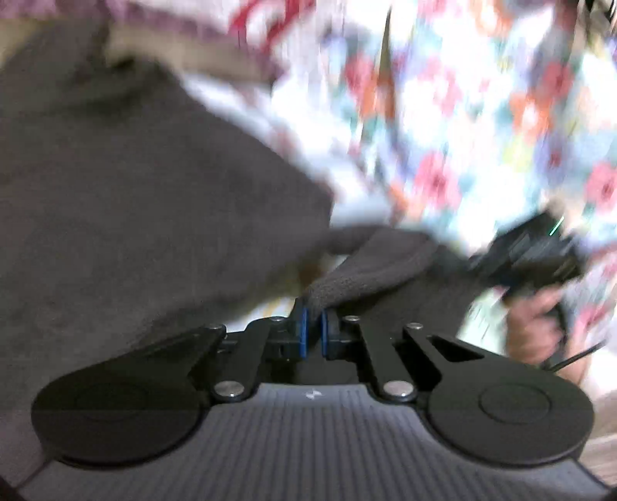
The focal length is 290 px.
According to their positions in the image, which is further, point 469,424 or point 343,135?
point 343,135

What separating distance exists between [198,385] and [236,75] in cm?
66.2

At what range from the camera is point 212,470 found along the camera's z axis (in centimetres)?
3.6

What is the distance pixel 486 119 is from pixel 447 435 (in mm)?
855

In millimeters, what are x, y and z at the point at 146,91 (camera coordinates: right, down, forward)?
(-205, -181, 278)

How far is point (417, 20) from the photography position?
2.094 ft

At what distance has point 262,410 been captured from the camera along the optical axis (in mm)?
54

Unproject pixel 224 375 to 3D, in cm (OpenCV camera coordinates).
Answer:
(-2.2, 3.5, 6.5)

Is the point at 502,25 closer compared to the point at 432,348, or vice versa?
the point at 432,348

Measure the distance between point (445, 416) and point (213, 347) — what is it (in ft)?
0.218

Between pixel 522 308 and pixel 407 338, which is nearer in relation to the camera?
pixel 407 338

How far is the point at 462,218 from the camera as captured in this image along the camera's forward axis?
728 mm

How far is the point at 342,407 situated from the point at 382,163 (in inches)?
30.63

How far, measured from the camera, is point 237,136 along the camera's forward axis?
1.111 feet

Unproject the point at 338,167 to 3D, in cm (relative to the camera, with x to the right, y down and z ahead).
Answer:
(5.8, -16.0, 64.4)

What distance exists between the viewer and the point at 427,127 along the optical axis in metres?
0.712

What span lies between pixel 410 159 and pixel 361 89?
0.252 m

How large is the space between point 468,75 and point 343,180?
51.1 centimetres

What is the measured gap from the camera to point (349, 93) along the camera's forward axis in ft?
2.395

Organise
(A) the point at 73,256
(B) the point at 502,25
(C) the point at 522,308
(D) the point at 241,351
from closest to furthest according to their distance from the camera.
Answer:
(D) the point at 241,351 < (A) the point at 73,256 < (C) the point at 522,308 < (B) the point at 502,25

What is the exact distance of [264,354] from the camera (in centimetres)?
7.9

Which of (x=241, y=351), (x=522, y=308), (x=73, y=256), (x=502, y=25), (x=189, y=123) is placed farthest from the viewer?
(x=502, y=25)

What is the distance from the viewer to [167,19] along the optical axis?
0.329 metres
